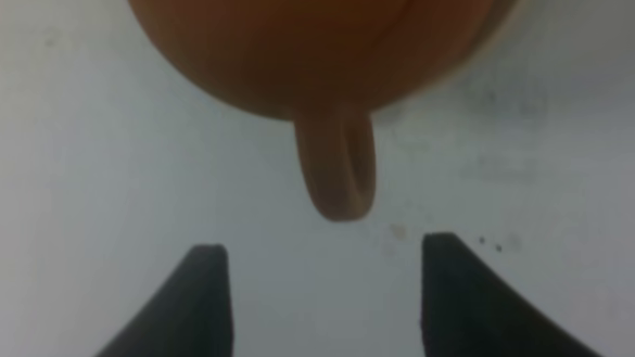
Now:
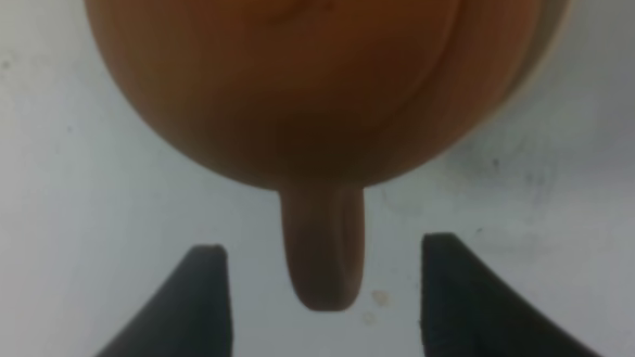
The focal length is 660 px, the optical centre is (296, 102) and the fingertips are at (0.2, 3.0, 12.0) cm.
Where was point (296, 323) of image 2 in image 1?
[319, 245]
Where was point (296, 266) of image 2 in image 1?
[312, 181]
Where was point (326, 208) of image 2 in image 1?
[336, 130]
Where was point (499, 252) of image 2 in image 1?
[500, 178]
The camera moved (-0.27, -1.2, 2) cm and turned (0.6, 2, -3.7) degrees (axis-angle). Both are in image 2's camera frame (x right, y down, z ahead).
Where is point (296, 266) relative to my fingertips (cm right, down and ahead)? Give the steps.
Match in image 1: (312, 181)
Lens distortion: small
Corrected for the turn = (312, 181) rotated by (-0.6, -2, 3.7) degrees = (284, 188)
Disparity in y = 188 - 266 = -78 px
Pixels from centre = 188 - 102 = 86 px
Depth = (focal length × move down - pixels from centre × move ahead) / disparity = (660 × (-1.2) - 86 × 2) / (-78) = (-792 - 172) / (-78) = -964 / (-78) = 12.4 cm
Right of the camera = (x - centre x) × depth / focal length = (296 - 296) × 12.4 / 660 = 0.0 cm
Down from the camera = (y - centre y) × depth / focal length = (266 - 102) × 12.4 / 660 = 3.1 cm
Offset = (right, down, depth) - fingertips = (0.0, 3.1, 12.4) - (0.2, 3.0, 12.0) = (-0.2, 0.1, 0.4) cm
Would closing now pinch that exact spot? yes
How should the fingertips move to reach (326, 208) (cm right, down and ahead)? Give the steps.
Match in image 1: (336, 130)
Lens distortion: small
Corrected for the turn = (336, 130) rotated by (-0.6, -2, 3.7) degrees = (311, 139)
Disparity in y = 139 - 208 = -69 px
Pixels from centre = 139 - 102 = 37 px
Depth = (focal length × move down - pixels from centre × move ahead) / disparity = (660 × (-1.2) - 37 × 2) / (-69) = (-792 - 74) / (-69) = -866 / (-69) = 12.6 cm
Right of the camera = (x - centre x) × depth / focal length = (326 - 296) × 12.6 / 660 = 0.6 cm
Down from the camera = (y - centre y) × depth / focal length = (208 - 102) × 12.6 / 660 = 2.0 cm
Offset = (right, down, depth) - fingertips = (0.6, 2.0, 12.6) - (0.2, 3.0, 12.0) = (0.4, -1.0, 0.6) cm
Would closing now pinch that exact spot? maybe
